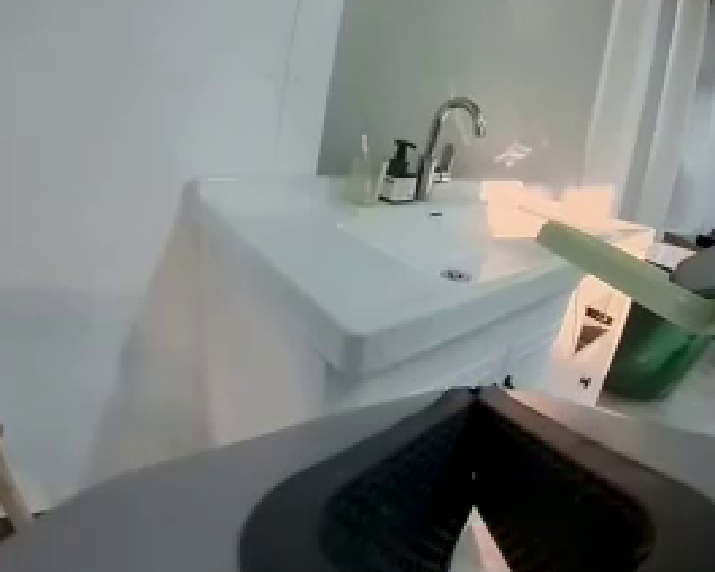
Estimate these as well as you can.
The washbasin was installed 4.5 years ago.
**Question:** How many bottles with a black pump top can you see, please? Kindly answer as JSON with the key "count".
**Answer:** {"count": 1}

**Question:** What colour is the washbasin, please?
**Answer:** White

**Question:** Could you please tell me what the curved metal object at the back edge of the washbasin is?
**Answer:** It is a tap.

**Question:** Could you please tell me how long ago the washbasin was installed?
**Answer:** The washbasin was installed 4.5 years ago.

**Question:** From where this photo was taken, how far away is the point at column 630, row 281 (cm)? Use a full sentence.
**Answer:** The z-distance from the camera to the point at column 630, row 281 is 22.4 cm.

